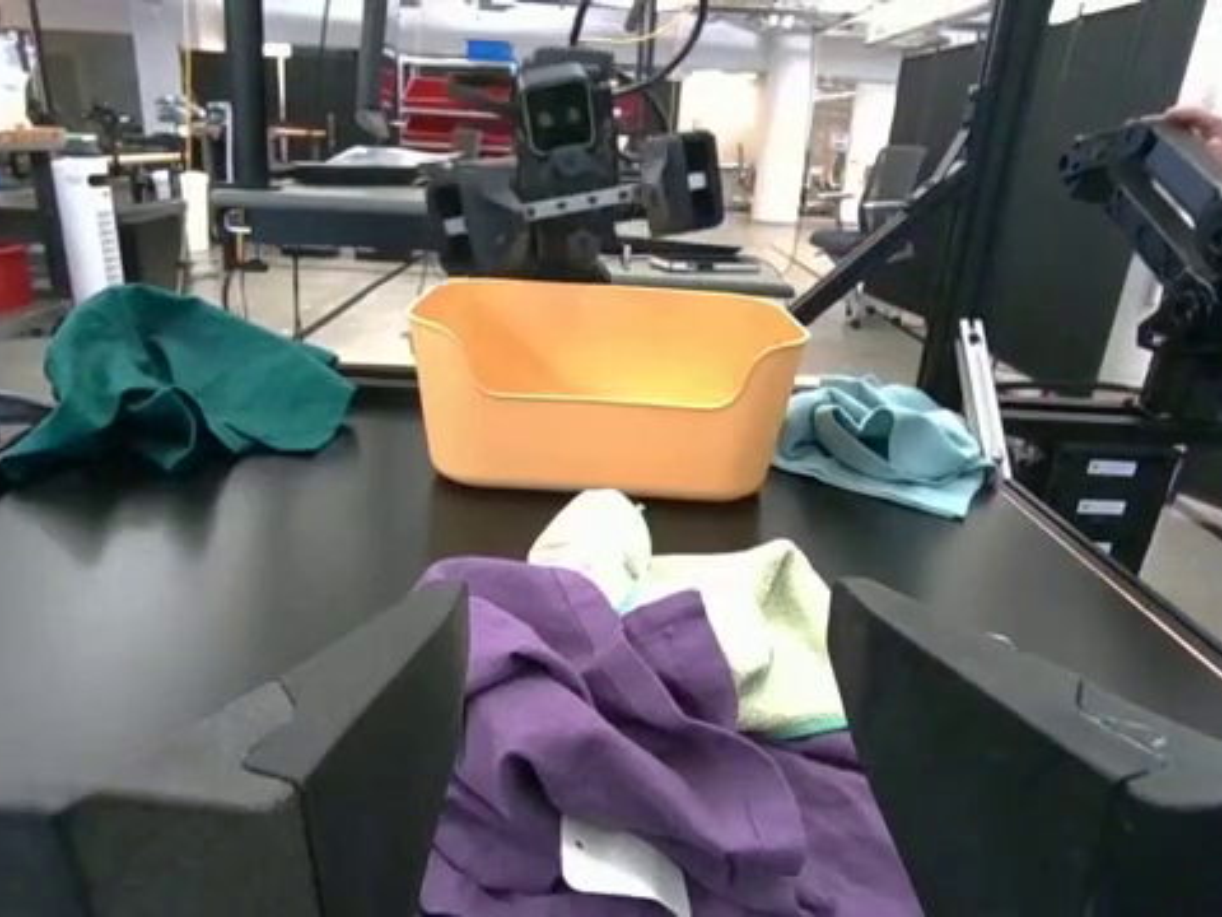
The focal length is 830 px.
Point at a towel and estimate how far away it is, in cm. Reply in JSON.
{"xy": [159, 352], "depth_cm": 66.8}
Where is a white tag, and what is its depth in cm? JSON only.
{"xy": [612, 864], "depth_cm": 25.8}
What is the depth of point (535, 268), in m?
0.69
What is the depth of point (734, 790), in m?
0.27
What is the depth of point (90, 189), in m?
2.59
